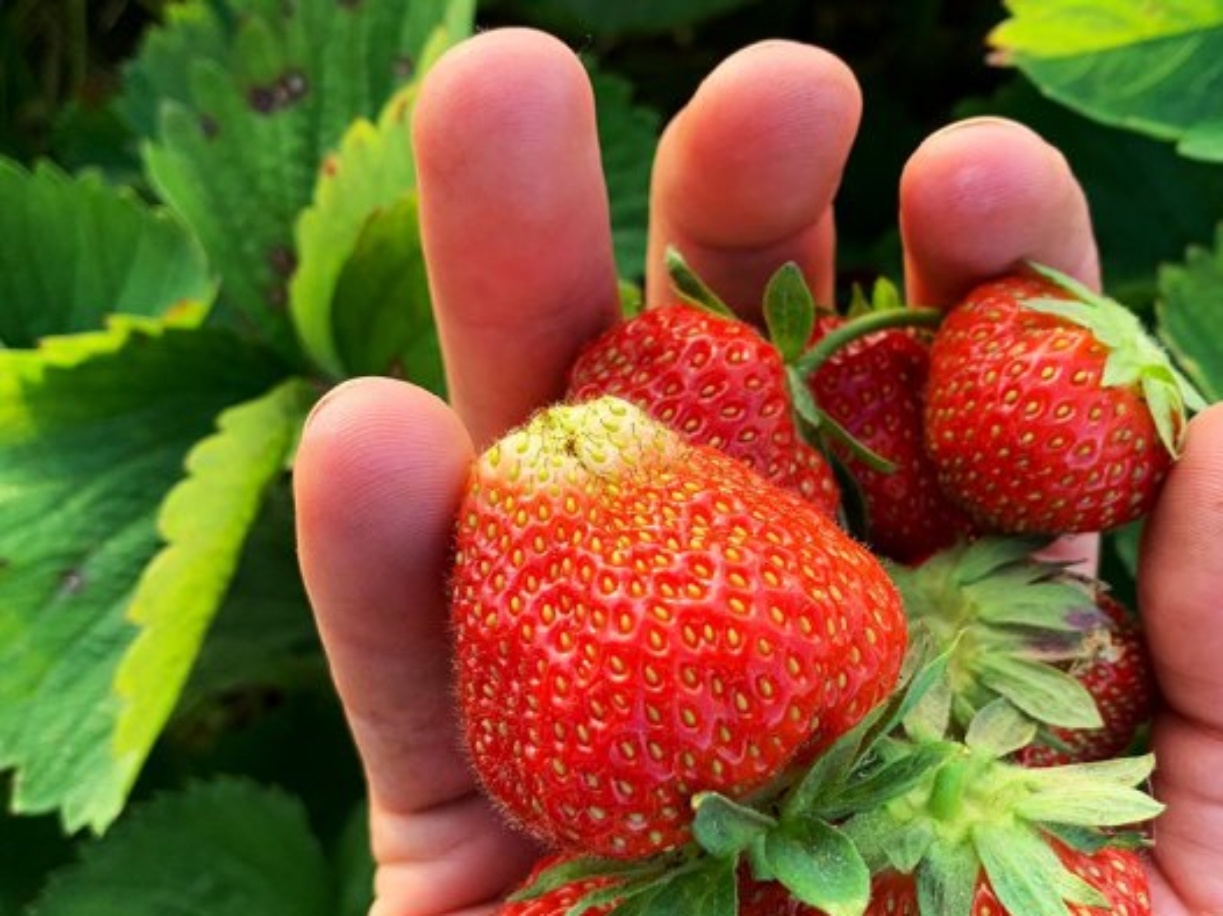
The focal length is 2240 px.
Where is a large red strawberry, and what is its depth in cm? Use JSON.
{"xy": [652, 626], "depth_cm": 21.1}
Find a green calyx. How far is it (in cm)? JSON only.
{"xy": [1003, 828], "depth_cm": 21.8}
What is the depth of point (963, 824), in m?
0.219
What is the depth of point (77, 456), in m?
0.292
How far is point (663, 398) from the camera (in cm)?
24.2
